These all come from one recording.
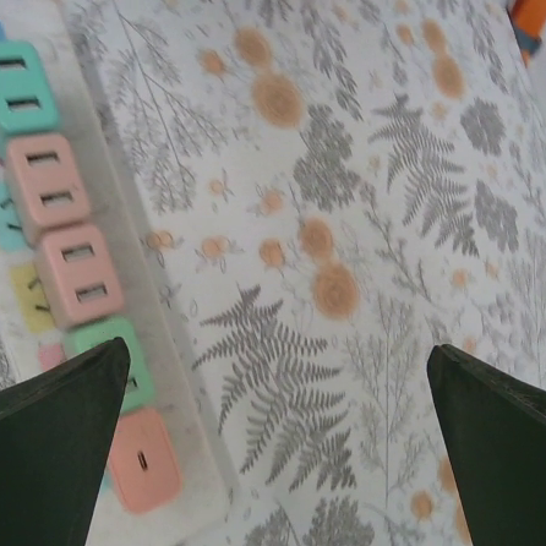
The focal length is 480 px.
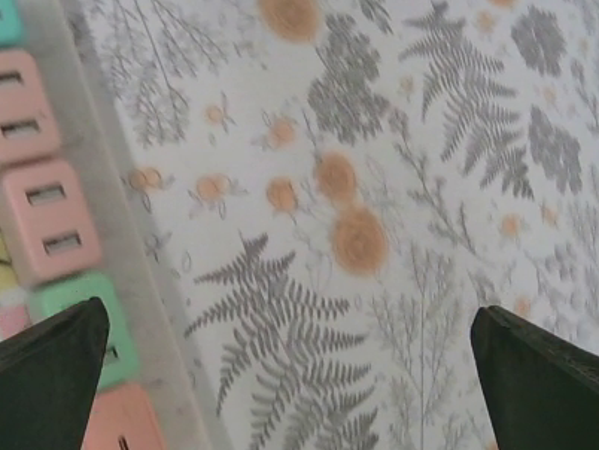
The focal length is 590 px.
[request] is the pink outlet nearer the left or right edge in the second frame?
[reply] left
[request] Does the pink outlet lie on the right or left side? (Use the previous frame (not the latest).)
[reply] left
